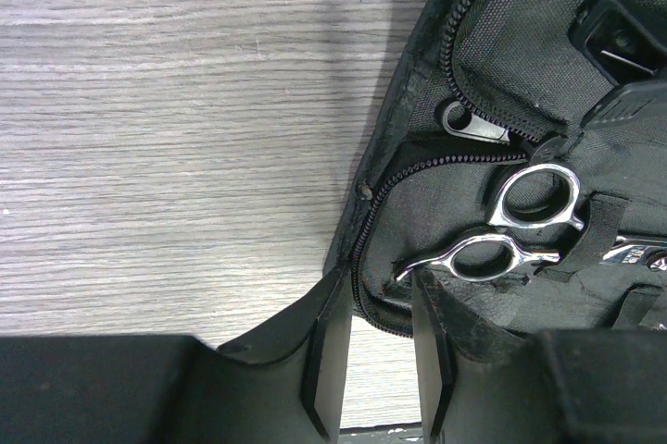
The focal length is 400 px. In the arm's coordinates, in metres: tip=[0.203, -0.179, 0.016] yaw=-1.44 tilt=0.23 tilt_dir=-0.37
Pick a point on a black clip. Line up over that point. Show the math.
Black clip: pixel (666, 62)
Spot straight below the gripper: (378, 269)
Error right in the image ≈ 0.075 m
Error up in the image ≈ 0.077 m
Image right, in the arm's axes = (cos(yaw), sin(yaw)) = (cos(-1.44), sin(-1.44)) = (0.130, -0.991)
Image up, in the arm's axes = (-sin(yaw), cos(yaw)) = (0.991, 0.130)
Move = error right × image right + error up × image up = 0.075 × (0.130, -0.991) + 0.077 × (0.991, 0.130) = (0.086, -0.064) m
Target = tip + move = (0.203, -0.179) + (0.086, -0.064) = (0.289, -0.243) m
Distance to move = √(0.086² + (-0.064)²) = 0.107 m
Lined up already (within 0.02 m)? 0.107 ≥ 0.02, so no
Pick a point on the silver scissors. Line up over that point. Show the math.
Silver scissors: pixel (500, 217)
Spot straight below the gripper: (378, 269)
Error right in the image ≈ 0.042 m
Error up in the image ≈ 0.023 m
Image right, in the arm's axes = (cos(yaw), sin(yaw)) = (cos(-1.44), sin(-1.44)) = (0.130, -0.991)
Image up, in the arm's axes = (-sin(yaw), cos(yaw)) = (0.991, 0.130)
Move = error right × image right + error up × image up = 0.042 × (0.130, -0.991) + 0.023 × (0.991, 0.130) = (0.028, -0.039) m
Target = tip + move = (0.203, -0.179) + (0.028, -0.039) = (0.231, -0.218) m
Distance to move = √(0.028² + (-0.039)²) = 0.048 m
Lined up already (within 0.02 m)? 0.048 ≥ 0.02, so no
